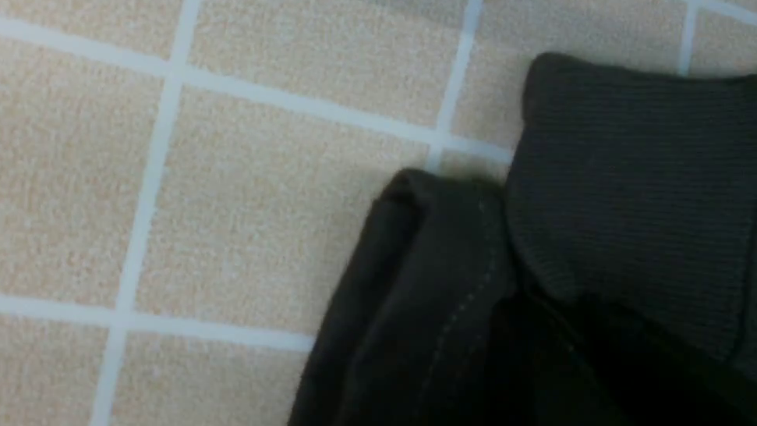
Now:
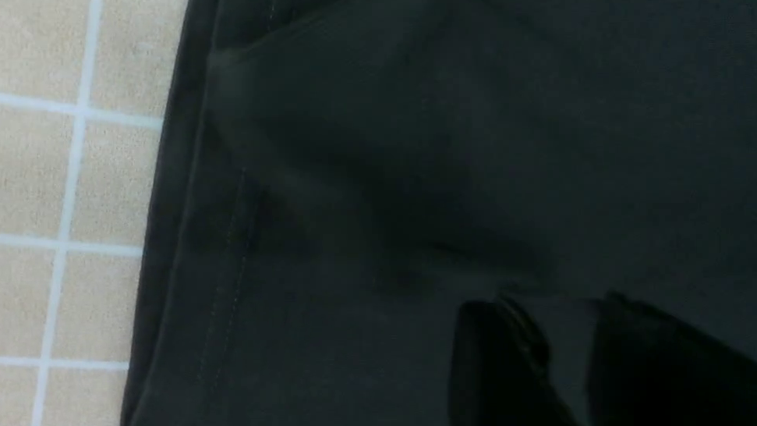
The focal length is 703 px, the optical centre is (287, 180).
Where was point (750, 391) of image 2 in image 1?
on the gripper
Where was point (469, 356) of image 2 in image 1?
on the gripper
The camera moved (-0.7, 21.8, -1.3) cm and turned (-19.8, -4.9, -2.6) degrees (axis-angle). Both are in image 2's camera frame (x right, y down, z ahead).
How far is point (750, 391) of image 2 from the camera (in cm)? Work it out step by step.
Match in image 1: it moves with the camera, so can't triangulate
Depth by eye ≈ 9.2 cm
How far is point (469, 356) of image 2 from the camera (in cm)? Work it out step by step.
Match in image 1: it moves with the camera, so can't triangulate
Depth by eye ≈ 10.4 cm
